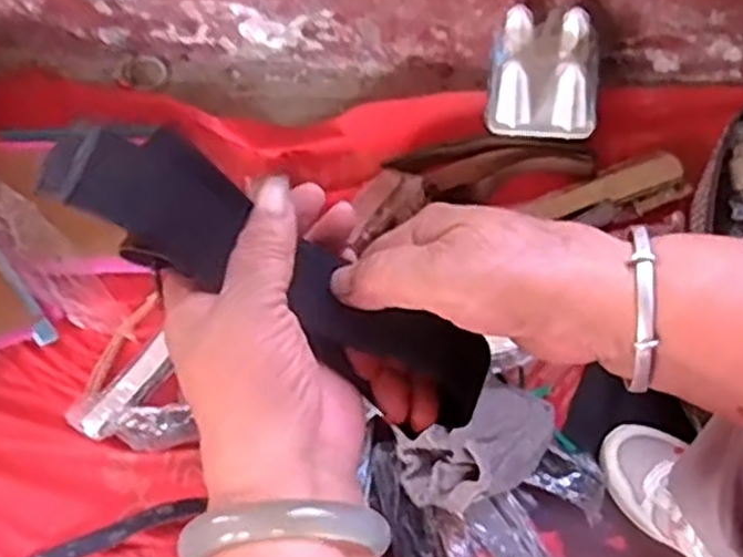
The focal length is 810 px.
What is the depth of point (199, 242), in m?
0.321
